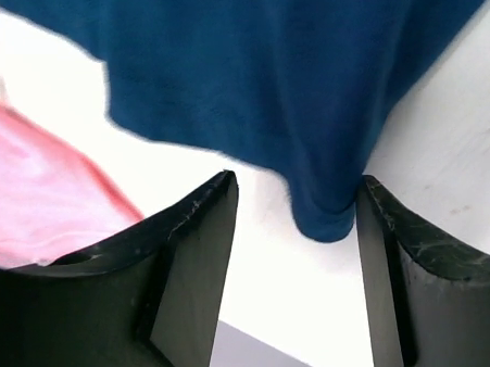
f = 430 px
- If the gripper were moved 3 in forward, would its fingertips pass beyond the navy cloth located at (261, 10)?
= Yes
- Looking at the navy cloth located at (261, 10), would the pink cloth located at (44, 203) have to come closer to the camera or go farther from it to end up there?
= closer
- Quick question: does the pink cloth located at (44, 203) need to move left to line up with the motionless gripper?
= No
